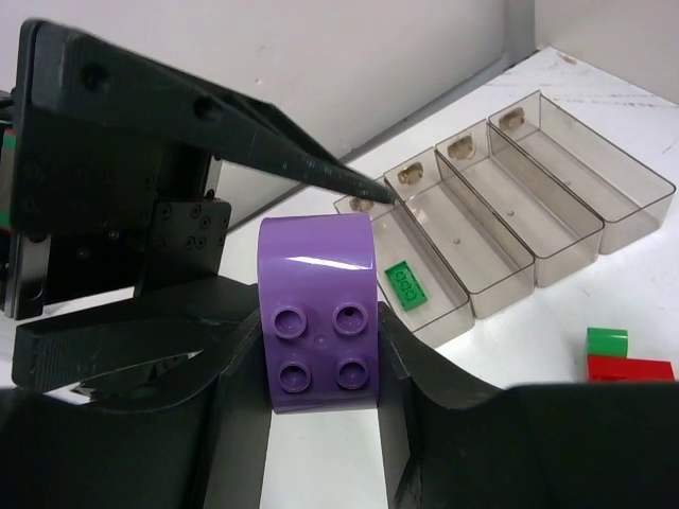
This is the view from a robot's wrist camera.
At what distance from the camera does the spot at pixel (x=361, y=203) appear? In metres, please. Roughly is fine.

Looks like 0.59 m.

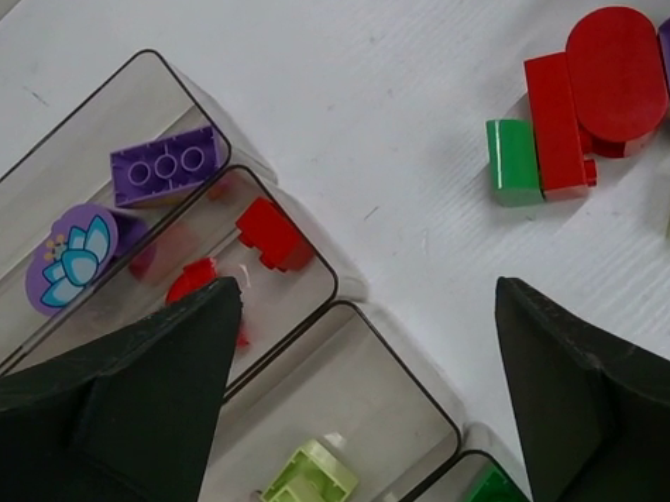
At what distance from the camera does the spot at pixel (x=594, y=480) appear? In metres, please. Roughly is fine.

Looks like 0.08 m.

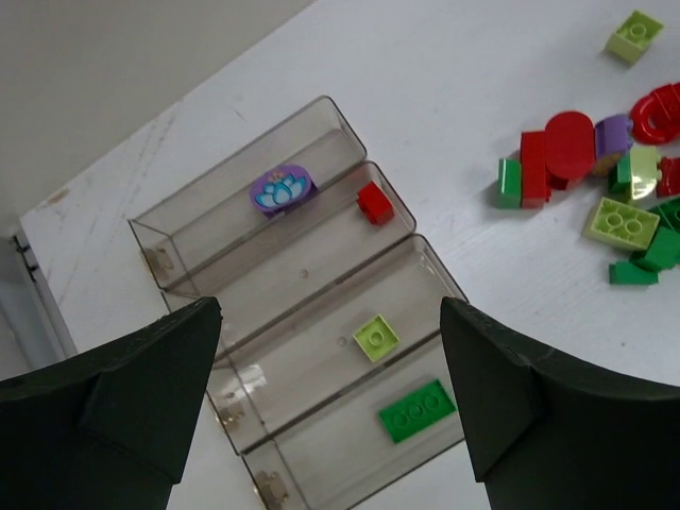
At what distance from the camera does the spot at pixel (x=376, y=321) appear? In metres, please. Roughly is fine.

Looks like 0.38 m.

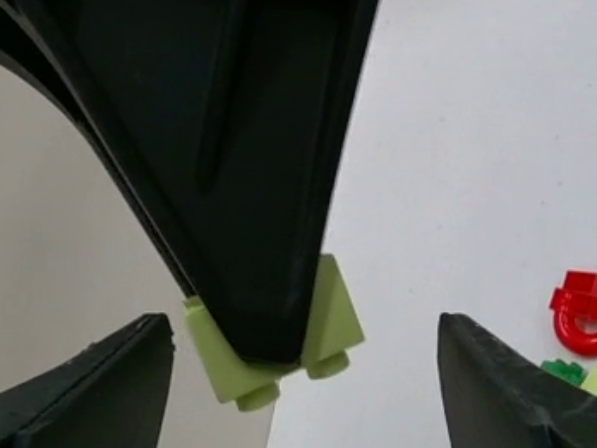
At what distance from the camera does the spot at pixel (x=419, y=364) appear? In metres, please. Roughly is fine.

Looks like 0.55 m.

